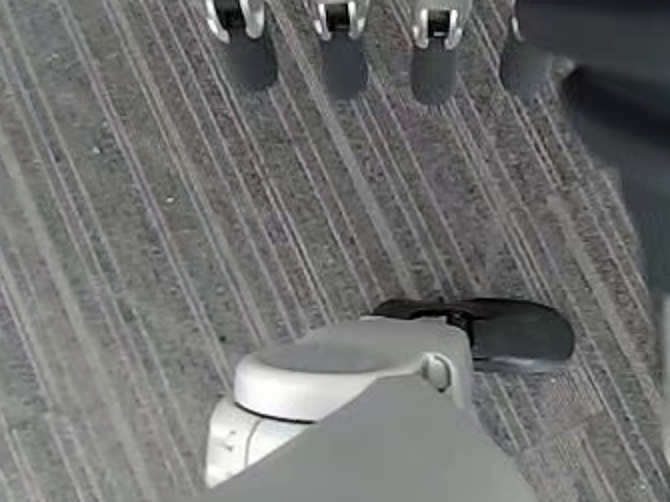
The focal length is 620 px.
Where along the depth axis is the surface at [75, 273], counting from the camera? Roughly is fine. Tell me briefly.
It's about 701mm away.
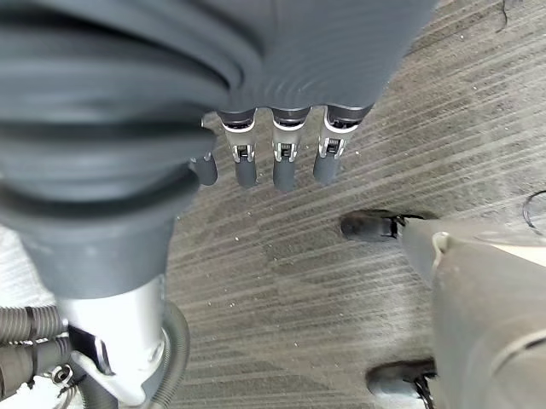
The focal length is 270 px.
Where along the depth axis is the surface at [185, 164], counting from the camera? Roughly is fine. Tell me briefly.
It's about 68mm away.
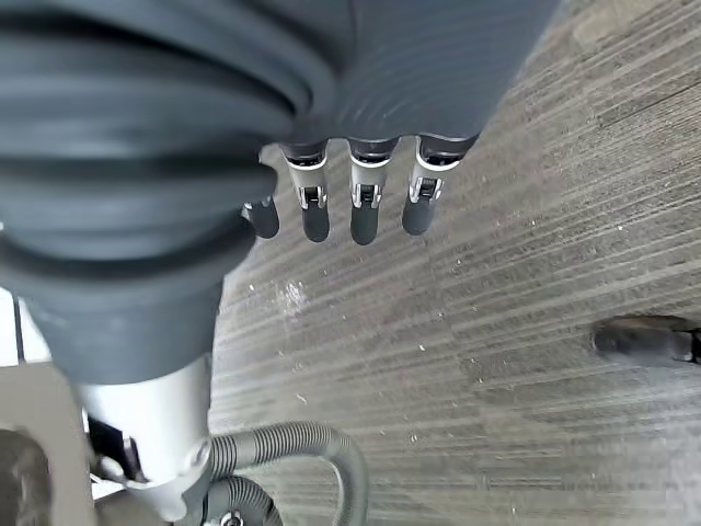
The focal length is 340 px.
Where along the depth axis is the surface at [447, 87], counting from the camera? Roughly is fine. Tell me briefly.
It's about 83mm away.
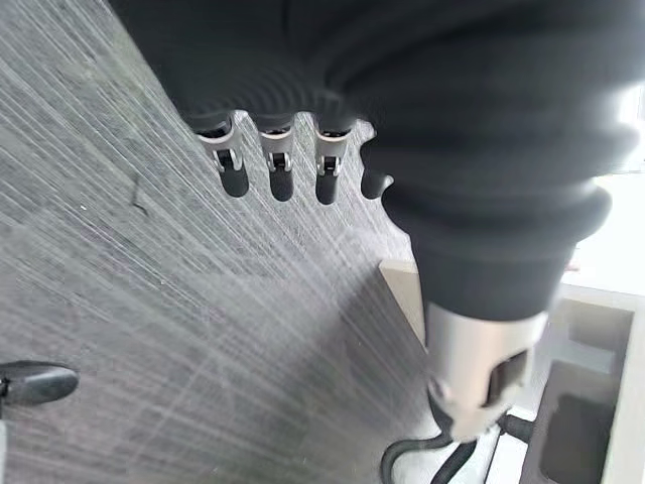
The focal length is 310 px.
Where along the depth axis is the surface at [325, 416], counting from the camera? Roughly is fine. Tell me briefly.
It's about 1197mm away.
